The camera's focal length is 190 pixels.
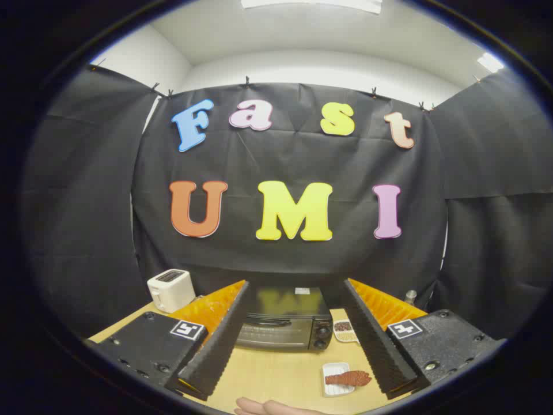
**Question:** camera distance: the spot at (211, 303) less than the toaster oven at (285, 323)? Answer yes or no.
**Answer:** yes

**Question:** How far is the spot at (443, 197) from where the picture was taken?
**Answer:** around 0.769 meters

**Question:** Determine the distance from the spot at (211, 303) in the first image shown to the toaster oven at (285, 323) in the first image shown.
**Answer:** around 0.397 meters

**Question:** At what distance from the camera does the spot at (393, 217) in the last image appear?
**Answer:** around 0.807 meters

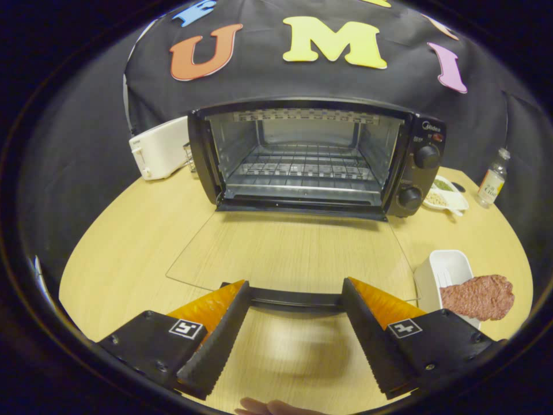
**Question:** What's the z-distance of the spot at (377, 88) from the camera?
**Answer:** around 0.433 meters

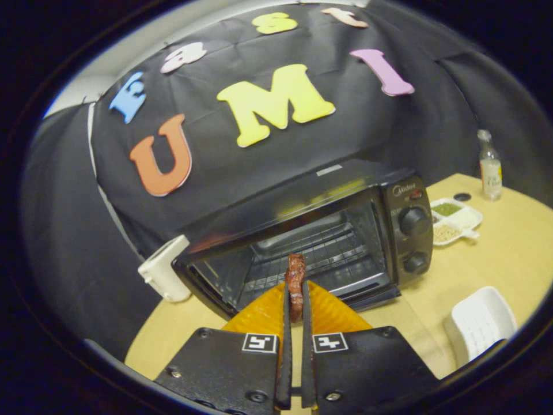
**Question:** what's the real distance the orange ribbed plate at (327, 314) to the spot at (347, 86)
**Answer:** around 0.758 meters

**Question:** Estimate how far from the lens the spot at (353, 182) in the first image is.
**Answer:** around 0.865 meters

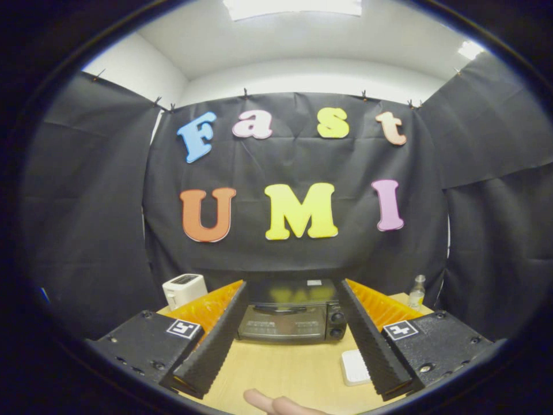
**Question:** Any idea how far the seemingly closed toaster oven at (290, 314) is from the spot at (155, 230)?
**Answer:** around 0.903 meters

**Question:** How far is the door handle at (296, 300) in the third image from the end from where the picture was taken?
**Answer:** around 0.144 meters

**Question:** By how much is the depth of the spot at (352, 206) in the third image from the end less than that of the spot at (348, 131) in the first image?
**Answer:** 0.610 meters

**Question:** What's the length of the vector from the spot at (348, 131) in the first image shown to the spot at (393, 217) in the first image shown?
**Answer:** around 0.590 meters

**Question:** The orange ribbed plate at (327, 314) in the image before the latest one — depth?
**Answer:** around 0.088 meters

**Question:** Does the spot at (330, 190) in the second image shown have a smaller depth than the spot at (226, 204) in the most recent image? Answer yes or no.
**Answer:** yes

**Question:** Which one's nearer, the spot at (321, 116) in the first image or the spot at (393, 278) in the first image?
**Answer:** the spot at (393, 278) in the first image

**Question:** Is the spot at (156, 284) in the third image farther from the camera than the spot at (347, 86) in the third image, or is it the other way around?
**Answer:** the spot at (347, 86) in the third image

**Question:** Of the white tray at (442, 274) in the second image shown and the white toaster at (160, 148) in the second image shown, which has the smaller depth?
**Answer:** the white tray

